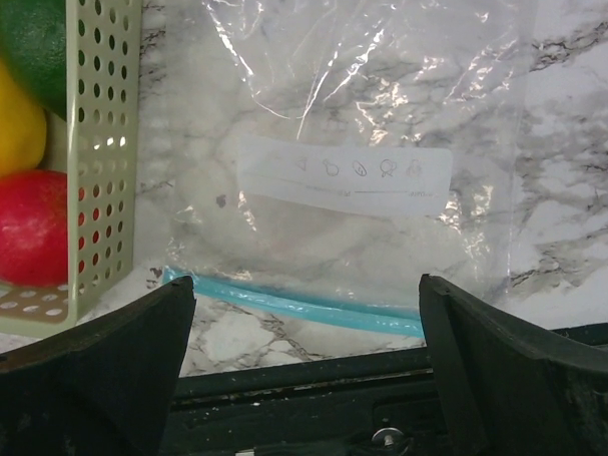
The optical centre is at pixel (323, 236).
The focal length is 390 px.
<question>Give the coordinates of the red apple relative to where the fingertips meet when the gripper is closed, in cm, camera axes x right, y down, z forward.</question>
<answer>-16.7, -4.5, 8.3</answer>
